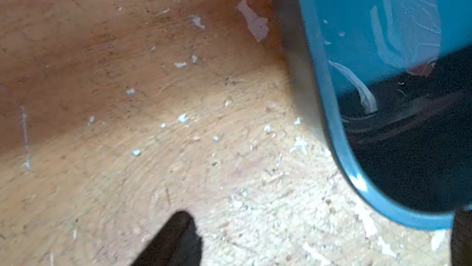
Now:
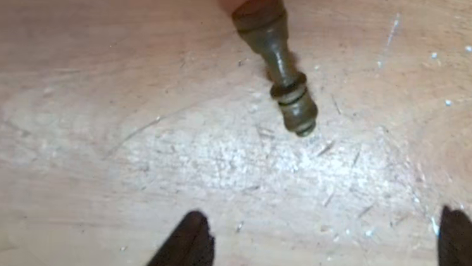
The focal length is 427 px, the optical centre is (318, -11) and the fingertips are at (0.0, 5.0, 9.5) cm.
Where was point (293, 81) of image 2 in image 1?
out of view
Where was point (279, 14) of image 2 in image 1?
out of view
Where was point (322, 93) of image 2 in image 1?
out of view
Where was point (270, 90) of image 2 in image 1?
out of view
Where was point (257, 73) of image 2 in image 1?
out of view
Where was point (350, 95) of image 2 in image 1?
[7, 214]
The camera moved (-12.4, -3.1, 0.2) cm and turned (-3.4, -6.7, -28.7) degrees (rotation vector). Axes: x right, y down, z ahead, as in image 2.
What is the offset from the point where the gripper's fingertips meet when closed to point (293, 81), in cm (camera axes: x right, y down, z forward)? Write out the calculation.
Match in image 1: out of view, so can't triangulate
Estimated depth ≈ 14.5 cm
Right of the camera ≈ -0.9 cm
Down from the camera ≈ 2.9 cm
Offset = (right, down, depth) − fingertips = (-0.9, 2.9, 14.5) − (0.0, 5.0, 9.5) = (-0.9, -2.1, 5.0) cm
Is that point where the fingertips would close? no
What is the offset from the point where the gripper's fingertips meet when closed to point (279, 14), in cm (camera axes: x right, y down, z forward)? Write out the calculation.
Match in image 1: out of view, so can't triangulate
Estimated depth ≈ 13.6 cm
Right of the camera = (x − centre x) × depth ÷ focal length = (279 − 318) × 13.6 ÷ 427 = -1.2 cm
Down from the camera = (y − centre y) × depth ÷ focal length = (14 − (-11)) × 13.6 ÷ 427 = 0.8 cm
Offset = (right, down, depth) − fingertips = (-1.2, 0.8, 13.6) − (0.0, 5.0, 9.5) = (-1.2, -4.2, 4.1) cm
Is that point where the fingertips would close? no
